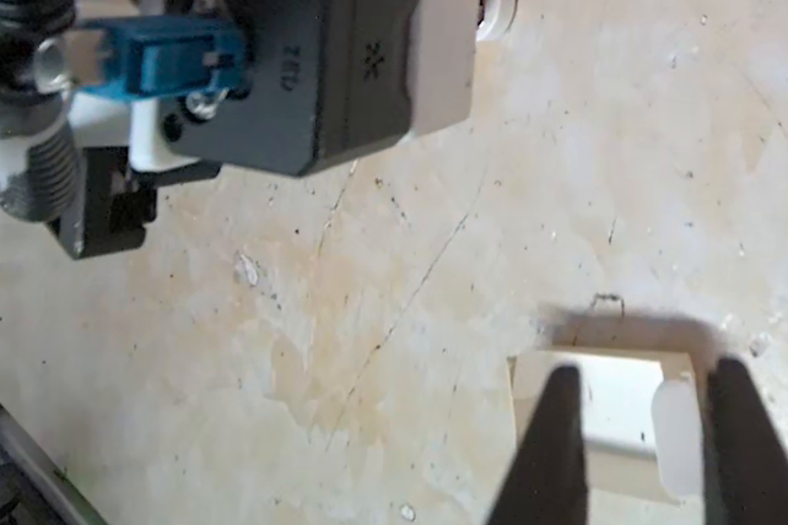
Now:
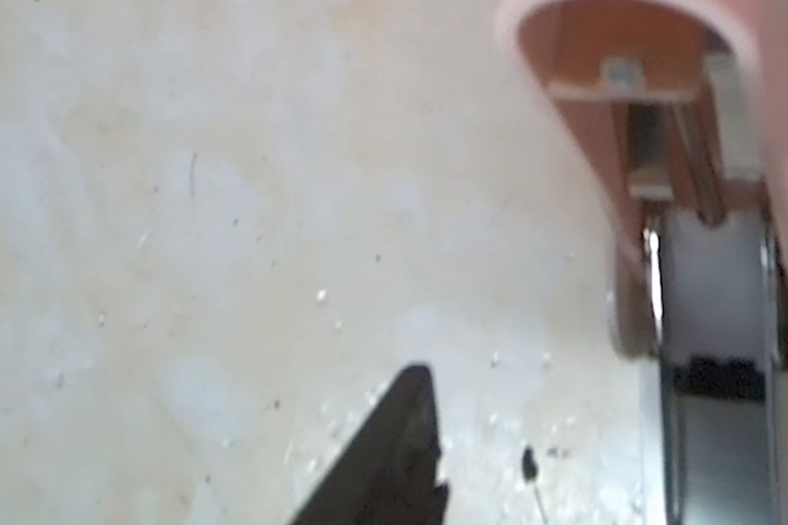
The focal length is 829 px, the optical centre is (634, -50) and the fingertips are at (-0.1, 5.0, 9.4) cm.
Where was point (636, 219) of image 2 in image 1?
out of view
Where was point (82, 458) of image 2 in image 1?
[689, 112]
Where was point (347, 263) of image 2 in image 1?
out of view
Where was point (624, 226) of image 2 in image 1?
out of view
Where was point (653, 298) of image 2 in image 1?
out of view
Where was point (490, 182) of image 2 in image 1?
out of view
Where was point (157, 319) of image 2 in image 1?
[743, 18]
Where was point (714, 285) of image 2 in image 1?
out of view
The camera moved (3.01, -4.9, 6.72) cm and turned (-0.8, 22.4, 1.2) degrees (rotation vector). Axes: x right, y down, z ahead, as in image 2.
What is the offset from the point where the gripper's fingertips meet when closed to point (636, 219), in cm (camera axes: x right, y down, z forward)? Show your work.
Match in image 1: out of view, so can't triangulate
Estimated depth ~ 10.3 cm
Right of the camera ~ 0.0 cm
Down from the camera ~ 3.1 cm
Offset = (right, down, depth) - fingertips = (0.0, 3.1, 10.3) - (-0.1, 5.0, 9.4) = (0.1, -1.9, 0.9) cm
Would the fingertips close on that exact spot? no
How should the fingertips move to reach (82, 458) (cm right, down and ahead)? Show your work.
Match in image 1: (689, 112)
Lens distortion: small
With the camera's turn undone = (689, 112) rotated by (0.8, -22.4, -1.2) degrees = (359, 110)
Shift in y = 110 - 458 = -348 px
Pixels from centre = 110 - (-50) = 160 px
Depth = (focal length * move down - pixels from centre * move ahead) / shift = (829 * (-4.9) - 160 * 6.72) / (-348) = (-4062.1 - 1075.2) / (-348) = -5137.3 / (-348) = 14.8 cm
Right of the camera ~ -9.9 cm
Down from the camera ~ 8.5 cm
Offset = (right, down, depth) - fingertips = (-9.9, 8.5, 14.8) - (-0.1, 5.0, 9.4) = (-9.8, 3.5, 5.4) cm
Would the fingertips close on that exact spot? no
